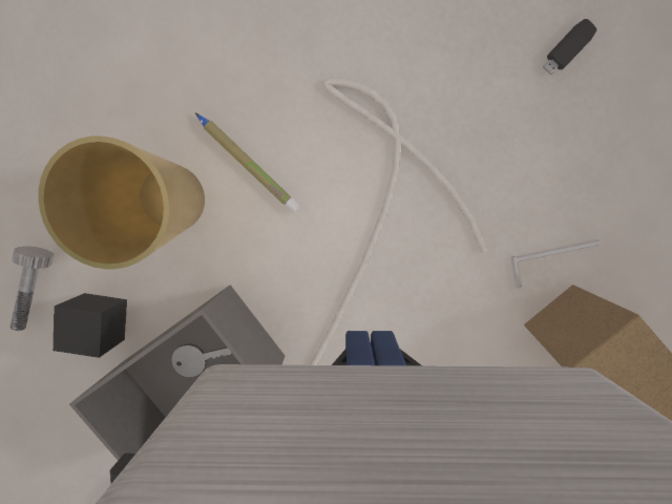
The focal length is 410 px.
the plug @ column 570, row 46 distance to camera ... 10.6 inches
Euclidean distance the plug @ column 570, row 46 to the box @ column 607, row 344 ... 7.6 inches
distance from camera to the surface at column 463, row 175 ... 11.6 inches
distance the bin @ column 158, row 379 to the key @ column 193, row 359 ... 1.4 inches
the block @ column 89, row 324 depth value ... 11.3 inches
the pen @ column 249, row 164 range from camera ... 11.4 inches
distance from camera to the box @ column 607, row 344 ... 9.4 inches
